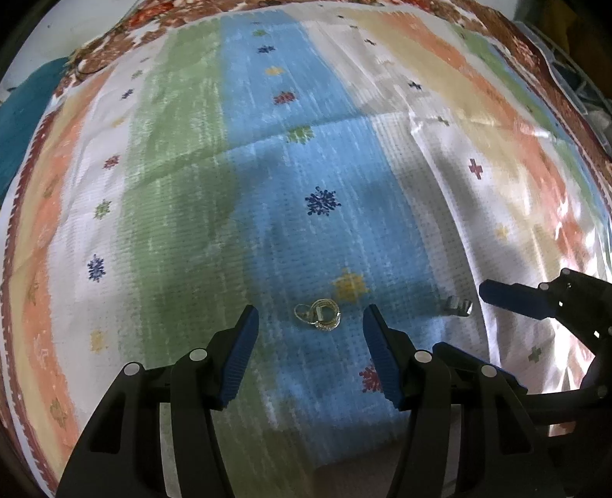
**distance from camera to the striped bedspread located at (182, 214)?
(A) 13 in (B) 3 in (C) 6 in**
C

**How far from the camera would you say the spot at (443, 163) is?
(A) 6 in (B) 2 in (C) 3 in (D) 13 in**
A

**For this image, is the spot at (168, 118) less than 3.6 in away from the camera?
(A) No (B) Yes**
A

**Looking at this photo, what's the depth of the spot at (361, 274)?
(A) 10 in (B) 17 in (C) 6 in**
C

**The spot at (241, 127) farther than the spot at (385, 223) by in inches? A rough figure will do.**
1 in.

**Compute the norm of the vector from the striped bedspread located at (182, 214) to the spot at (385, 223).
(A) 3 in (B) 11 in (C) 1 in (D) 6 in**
D

